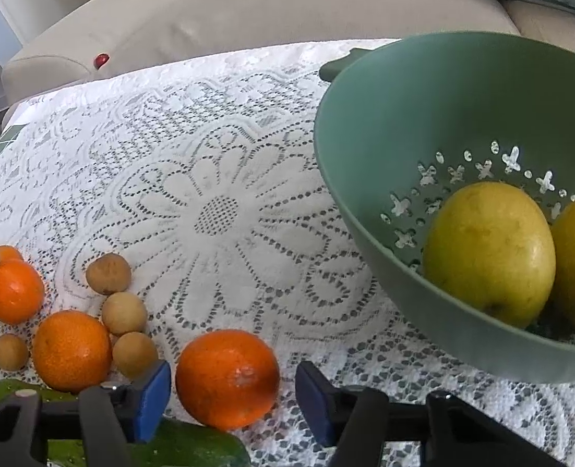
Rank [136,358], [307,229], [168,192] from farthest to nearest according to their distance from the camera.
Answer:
[168,192] → [307,229] → [136,358]

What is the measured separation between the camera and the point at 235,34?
50.9 centimetres

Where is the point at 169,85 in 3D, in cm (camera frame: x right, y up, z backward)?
(-13.4, 18.0, -43.0)

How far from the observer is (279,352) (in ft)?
0.600

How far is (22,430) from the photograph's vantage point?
2.24 inches

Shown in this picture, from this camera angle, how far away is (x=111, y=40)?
0.714 meters

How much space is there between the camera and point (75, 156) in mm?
380

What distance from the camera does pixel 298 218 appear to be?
9.36 inches

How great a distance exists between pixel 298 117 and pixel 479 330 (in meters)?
0.253

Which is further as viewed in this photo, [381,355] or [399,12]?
[399,12]

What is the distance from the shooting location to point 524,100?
20.0 centimetres

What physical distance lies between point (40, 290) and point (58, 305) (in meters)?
0.020

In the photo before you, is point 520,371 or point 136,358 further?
point 136,358

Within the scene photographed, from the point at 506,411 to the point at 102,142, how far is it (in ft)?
1.377

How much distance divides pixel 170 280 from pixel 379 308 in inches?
4.85

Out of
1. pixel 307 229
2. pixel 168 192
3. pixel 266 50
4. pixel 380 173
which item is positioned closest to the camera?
pixel 380 173

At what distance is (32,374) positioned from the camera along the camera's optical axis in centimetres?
20.1

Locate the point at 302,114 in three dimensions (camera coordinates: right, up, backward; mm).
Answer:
(14, 99, -316)

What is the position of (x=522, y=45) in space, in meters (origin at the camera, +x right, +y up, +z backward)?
(0.143, 0.115, -0.183)

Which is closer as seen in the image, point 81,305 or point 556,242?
point 556,242

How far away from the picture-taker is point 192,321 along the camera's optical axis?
20.5cm

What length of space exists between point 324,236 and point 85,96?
475 millimetres

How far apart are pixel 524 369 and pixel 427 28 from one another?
44.1 centimetres
